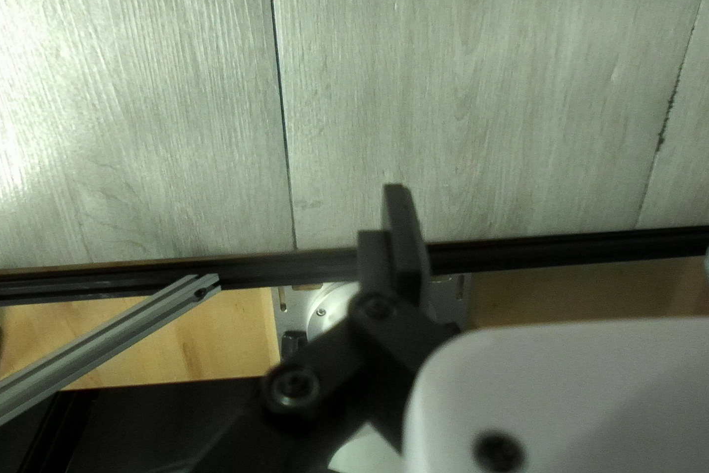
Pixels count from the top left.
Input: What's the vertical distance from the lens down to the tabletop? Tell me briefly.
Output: The camera is at 38.9cm.
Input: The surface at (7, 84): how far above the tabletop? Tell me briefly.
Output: Its height is 0.0cm.
